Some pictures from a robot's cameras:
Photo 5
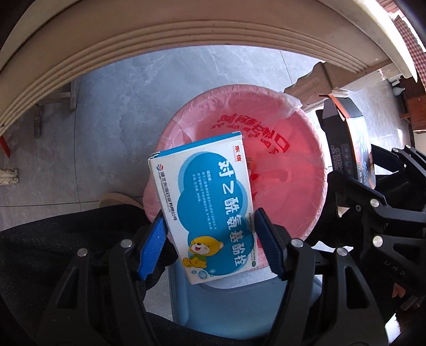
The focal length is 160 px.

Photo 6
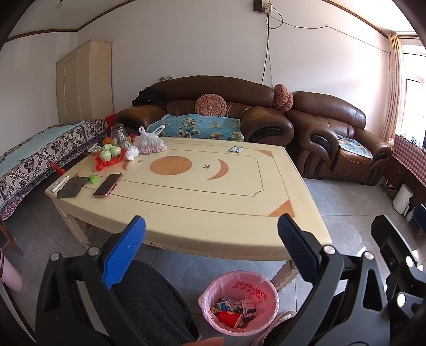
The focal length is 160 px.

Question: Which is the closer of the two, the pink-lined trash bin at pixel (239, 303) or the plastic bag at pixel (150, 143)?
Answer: The pink-lined trash bin.

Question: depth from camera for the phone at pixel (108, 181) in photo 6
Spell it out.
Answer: Six hundred eight millimetres.

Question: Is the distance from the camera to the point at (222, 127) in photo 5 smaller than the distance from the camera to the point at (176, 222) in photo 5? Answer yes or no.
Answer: No.

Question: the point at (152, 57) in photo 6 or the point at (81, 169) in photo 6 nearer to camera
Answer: The point at (81, 169) in photo 6.

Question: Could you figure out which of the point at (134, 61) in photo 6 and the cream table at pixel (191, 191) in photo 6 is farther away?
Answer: The point at (134, 61) in photo 6.

